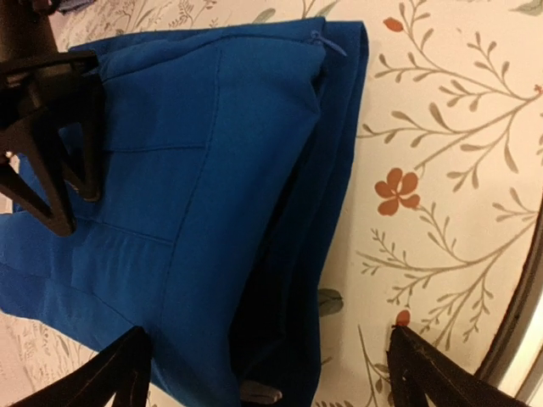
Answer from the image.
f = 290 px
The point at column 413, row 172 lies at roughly ten centimetres from the camera.
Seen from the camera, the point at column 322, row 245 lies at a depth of eleven centimetres.
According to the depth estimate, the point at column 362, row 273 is eleven centimetres from the camera.
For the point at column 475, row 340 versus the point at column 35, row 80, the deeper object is the point at column 35, row 80.
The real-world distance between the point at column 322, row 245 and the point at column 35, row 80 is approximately fifteen centimetres.
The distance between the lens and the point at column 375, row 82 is eleven centimetres.
